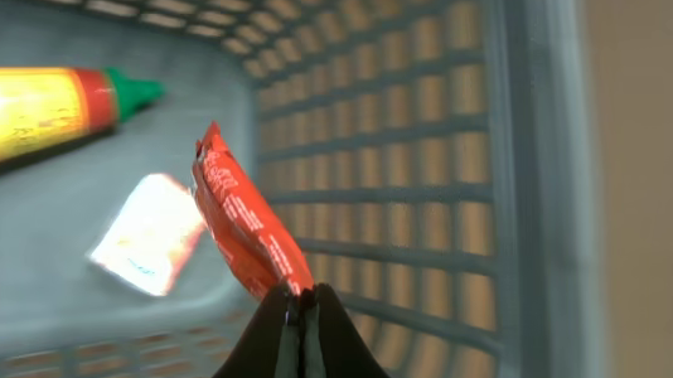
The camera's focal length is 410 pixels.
Question: the package at [143, 252], width
I need it in mm.
Answer: 62

